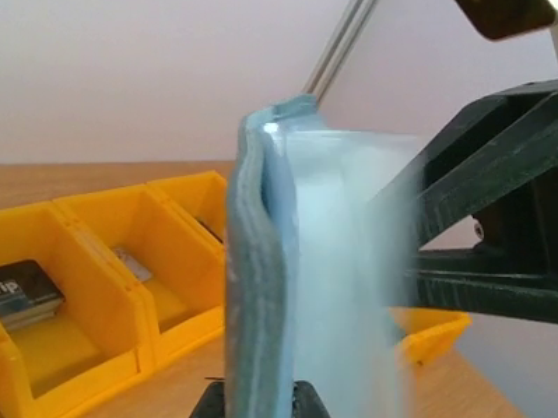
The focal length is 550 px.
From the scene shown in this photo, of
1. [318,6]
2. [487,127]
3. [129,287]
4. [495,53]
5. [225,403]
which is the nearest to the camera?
[225,403]

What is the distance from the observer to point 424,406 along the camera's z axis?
63.8 cm

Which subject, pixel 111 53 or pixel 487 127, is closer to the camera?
pixel 487 127

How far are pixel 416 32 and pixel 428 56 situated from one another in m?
0.042

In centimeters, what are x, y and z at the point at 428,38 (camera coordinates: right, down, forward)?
(21.7, -24.8, 81.0)

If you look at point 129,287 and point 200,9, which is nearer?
point 129,287

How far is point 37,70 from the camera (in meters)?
0.586

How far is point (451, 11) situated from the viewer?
786 millimetres

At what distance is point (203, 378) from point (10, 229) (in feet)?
0.723

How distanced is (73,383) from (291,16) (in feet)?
1.954

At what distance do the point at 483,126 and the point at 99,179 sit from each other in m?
0.597

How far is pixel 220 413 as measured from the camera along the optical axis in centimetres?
7.7

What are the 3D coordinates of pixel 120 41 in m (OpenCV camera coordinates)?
(-0.184, -0.195, 0.632)

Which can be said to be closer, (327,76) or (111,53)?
(111,53)

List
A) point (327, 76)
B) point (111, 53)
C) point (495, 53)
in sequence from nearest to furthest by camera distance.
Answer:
1. point (111, 53)
2. point (495, 53)
3. point (327, 76)

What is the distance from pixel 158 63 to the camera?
69.0cm

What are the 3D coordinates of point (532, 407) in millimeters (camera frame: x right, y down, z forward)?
(348, 273, 758)

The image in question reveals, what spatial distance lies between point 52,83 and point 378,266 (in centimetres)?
56.8

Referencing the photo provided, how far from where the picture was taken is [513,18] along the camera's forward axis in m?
0.172

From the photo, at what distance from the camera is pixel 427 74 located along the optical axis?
2.676 feet

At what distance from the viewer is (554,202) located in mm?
155

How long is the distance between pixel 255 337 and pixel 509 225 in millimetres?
127

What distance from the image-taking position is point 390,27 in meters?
0.843
